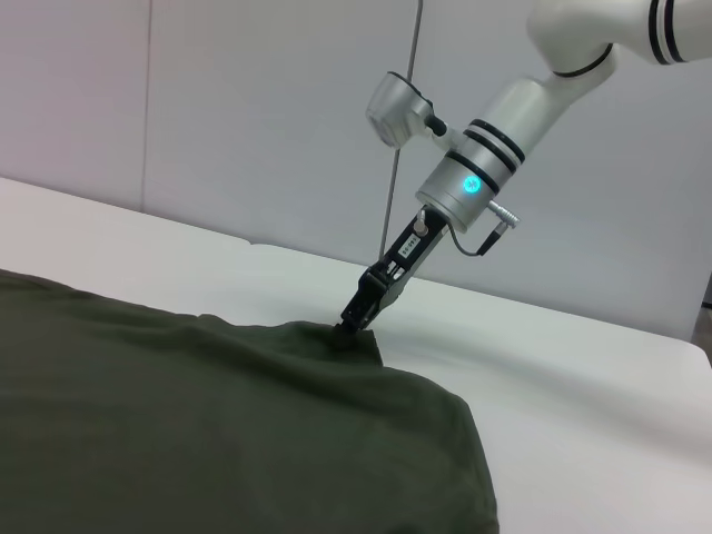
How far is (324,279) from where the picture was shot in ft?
2.665

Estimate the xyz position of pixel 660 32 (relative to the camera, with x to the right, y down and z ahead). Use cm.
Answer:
(21.0, -16.1, 46.1)

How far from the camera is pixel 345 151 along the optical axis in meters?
0.858

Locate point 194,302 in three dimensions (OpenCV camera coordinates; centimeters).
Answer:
(-15.6, 3.1, 68.7)

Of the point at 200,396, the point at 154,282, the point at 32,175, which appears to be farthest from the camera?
the point at 32,175

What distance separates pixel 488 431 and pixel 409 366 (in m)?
0.111

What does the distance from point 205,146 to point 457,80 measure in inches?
13.79

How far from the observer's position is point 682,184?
2.462ft

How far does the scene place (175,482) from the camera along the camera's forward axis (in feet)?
1.305

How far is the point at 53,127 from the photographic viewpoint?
3.261 ft

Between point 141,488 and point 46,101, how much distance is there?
0.770m

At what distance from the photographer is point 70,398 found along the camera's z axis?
0.473 meters

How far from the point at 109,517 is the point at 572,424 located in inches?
14.04

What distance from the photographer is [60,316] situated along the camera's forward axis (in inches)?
23.66

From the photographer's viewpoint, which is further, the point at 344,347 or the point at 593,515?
the point at 344,347

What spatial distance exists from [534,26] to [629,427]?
327 mm

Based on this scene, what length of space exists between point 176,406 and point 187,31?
582mm

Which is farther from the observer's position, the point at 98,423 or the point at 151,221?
the point at 151,221

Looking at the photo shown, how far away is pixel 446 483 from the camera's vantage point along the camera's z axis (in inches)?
16.95

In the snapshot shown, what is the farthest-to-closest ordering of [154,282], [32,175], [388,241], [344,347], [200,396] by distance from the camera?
[32,175] > [388,241] > [154,282] > [344,347] > [200,396]

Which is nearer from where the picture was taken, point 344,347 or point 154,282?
point 344,347

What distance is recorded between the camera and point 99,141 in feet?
3.199

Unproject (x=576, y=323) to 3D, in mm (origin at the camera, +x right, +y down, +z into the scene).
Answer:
(263, 60, 787)
